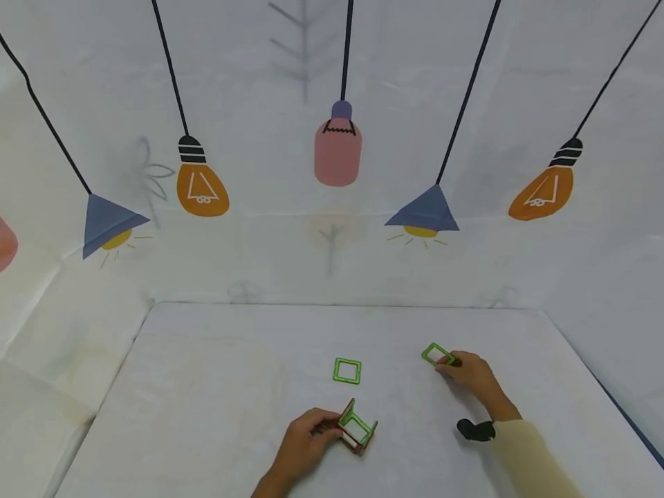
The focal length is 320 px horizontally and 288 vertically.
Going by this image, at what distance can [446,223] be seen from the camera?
2.081 feet

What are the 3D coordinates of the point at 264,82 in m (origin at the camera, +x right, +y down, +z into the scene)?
(-0.097, -0.267, 0.448)

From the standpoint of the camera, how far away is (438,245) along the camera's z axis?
68.1cm

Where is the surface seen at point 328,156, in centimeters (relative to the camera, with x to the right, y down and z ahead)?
(-0.7, -17.0, 52.8)

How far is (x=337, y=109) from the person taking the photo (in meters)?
0.480

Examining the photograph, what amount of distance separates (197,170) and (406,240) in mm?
433

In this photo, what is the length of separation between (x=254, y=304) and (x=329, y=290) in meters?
0.198

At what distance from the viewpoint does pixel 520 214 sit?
0.639 m

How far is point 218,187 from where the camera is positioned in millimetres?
557

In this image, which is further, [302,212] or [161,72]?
[302,212]

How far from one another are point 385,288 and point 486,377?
27.7cm

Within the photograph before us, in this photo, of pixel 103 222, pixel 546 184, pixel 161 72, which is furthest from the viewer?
pixel 546 184

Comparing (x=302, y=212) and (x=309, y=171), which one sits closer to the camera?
(x=309, y=171)

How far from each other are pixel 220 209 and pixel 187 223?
0.088 m

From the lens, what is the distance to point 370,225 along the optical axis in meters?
0.641

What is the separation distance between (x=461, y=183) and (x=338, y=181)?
21.1 centimetres

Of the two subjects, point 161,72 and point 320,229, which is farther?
point 320,229

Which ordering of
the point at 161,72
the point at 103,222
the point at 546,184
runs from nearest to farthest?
the point at 161,72, the point at 103,222, the point at 546,184

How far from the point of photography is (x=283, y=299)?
0.801m

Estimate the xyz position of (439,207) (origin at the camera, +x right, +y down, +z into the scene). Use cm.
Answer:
(19.4, -8.5, 60.3)

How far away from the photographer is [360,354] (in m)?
0.711

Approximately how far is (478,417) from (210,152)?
2.261ft

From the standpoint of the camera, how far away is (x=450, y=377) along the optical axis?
2.162ft
